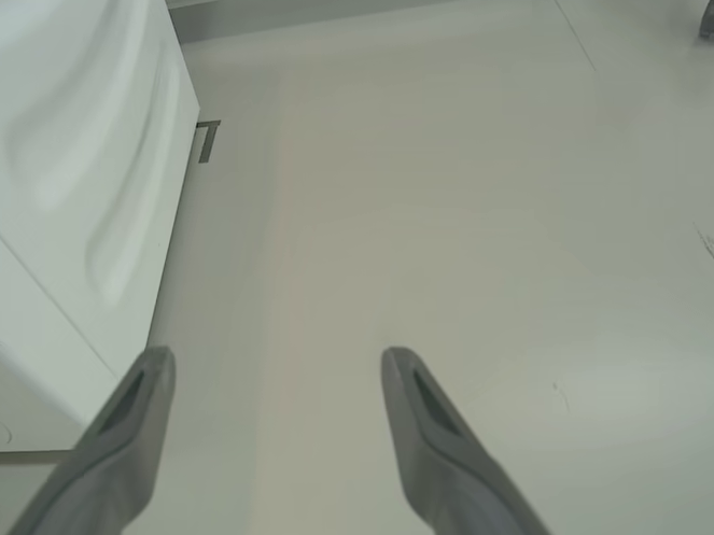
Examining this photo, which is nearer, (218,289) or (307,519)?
(307,519)

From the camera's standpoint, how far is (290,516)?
12.84 inches

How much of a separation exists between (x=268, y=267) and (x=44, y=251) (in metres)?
0.239

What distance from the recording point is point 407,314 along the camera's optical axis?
1.462 feet

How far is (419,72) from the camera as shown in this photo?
73.0cm

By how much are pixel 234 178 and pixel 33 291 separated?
0.368 m

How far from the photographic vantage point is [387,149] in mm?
620

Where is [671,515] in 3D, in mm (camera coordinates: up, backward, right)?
(-144, -319, 182)

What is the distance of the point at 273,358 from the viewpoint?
1.391 ft

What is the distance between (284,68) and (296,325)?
19.14 inches

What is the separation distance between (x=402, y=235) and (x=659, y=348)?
0.222m

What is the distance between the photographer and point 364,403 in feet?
1.273

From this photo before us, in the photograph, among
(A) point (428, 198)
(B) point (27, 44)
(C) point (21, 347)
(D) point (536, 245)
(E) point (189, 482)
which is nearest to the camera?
(C) point (21, 347)

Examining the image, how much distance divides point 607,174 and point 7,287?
515 mm

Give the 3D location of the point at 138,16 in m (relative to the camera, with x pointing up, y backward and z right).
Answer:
(0.233, -0.497, -0.203)

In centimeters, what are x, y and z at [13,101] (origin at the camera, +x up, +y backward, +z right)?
(9.4, -27.8, -19.0)

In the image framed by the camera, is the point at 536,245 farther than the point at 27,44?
Yes

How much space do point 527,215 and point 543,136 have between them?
0.125m

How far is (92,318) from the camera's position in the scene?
33.4 cm

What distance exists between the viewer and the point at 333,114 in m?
0.690

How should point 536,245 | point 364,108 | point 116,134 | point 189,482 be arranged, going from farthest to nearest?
point 364,108
point 536,245
point 116,134
point 189,482

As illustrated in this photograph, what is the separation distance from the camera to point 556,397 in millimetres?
381

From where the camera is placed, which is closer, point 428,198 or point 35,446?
point 35,446
